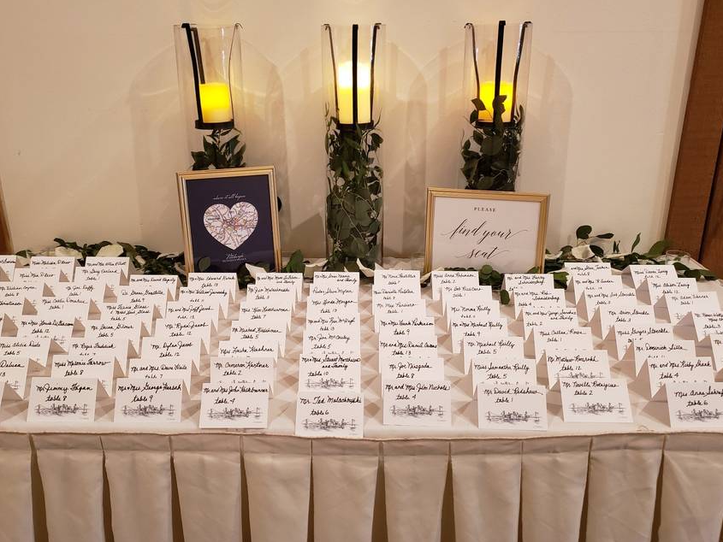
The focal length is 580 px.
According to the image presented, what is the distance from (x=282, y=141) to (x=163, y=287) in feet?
1.52

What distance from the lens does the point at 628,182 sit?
145 cm

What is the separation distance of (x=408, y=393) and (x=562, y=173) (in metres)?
0.82

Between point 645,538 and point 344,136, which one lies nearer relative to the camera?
point 645,538

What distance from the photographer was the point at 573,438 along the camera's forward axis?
0.88m

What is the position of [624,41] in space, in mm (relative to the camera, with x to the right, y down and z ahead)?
(606, -530, 1325)

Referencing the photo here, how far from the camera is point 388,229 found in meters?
1.50

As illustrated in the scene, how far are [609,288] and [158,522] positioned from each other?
38.5 inches

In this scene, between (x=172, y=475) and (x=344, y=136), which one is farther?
(x=344, y=136)

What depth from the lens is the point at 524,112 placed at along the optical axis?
130 centimetres

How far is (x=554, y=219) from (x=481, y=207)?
292mm

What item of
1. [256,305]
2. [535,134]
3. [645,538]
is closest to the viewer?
[645,538]

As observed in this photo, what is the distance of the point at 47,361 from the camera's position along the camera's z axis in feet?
3.42

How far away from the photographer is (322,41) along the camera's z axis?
1281 millimetres

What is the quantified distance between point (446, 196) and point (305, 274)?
383mm

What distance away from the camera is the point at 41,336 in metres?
1.07

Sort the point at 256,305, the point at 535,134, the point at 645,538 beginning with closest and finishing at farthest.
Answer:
1. the point at 645,538
2. the point at 256,305
3. the point at 535,134

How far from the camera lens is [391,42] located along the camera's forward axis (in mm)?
1333

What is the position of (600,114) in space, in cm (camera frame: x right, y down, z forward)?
(58, -38, 139)

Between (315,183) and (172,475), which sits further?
(315,183)

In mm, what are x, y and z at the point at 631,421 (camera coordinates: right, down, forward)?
(418, 234, 890)

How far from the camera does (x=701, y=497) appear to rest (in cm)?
91

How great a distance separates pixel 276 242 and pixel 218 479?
60 cm
